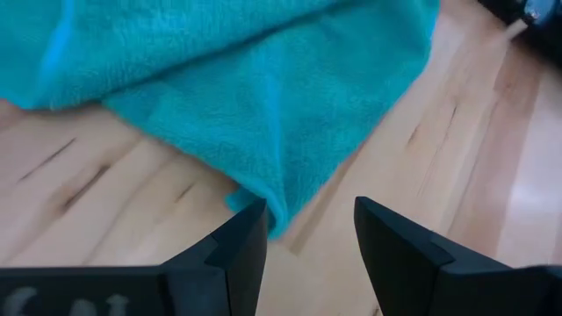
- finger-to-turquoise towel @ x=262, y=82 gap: 0.079 m
